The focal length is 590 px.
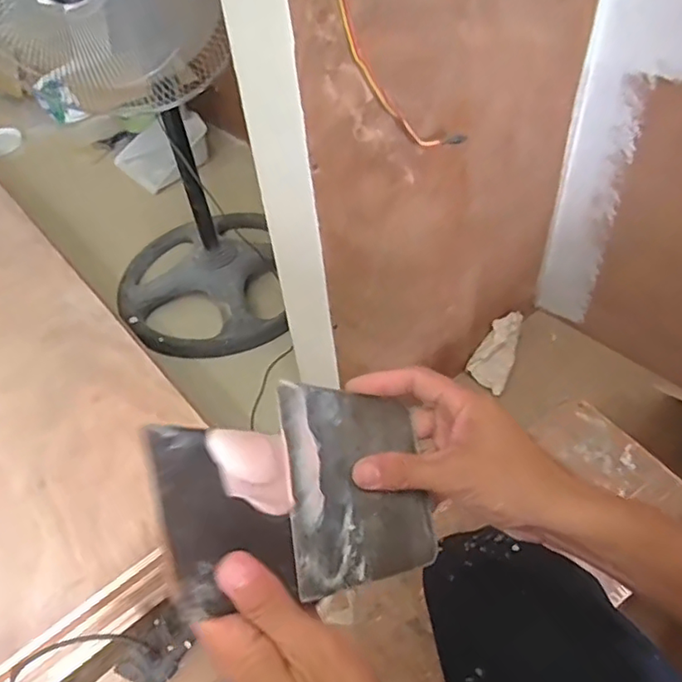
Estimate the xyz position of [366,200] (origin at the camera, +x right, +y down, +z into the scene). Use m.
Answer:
(0.031, -0.173, 0.722)

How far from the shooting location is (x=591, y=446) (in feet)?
2.641

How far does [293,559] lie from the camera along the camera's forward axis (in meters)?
0.329

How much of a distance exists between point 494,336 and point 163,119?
0.764 m

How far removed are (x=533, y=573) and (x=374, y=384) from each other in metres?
0.246

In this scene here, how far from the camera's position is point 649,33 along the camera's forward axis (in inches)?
34.35

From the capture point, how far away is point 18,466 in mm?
926

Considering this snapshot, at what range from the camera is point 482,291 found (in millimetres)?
1070

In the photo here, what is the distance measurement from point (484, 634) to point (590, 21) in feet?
2.717

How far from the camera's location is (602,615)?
1.623 feet

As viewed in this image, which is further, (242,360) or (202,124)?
(202,124)

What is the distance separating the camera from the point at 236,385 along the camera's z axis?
3.937 ft

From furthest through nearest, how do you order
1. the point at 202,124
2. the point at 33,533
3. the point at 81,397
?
the point at 202,124, the point at 81,397, the point at 33,533

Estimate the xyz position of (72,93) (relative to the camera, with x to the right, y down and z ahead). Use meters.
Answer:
(-0.917, -0.846, 2.010)

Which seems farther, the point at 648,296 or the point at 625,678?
the point at 648,296

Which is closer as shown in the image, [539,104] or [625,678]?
[625,678]

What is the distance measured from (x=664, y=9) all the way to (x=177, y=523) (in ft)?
3.091

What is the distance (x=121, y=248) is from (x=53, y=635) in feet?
3.557

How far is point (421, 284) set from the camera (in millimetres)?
917

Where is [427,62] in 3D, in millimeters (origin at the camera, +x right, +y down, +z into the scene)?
(99, -316, 668)

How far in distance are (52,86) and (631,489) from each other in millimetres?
2182

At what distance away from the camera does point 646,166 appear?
959 mm

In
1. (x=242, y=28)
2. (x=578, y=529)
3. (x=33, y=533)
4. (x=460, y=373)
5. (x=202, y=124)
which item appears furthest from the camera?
(x=202, y=124)
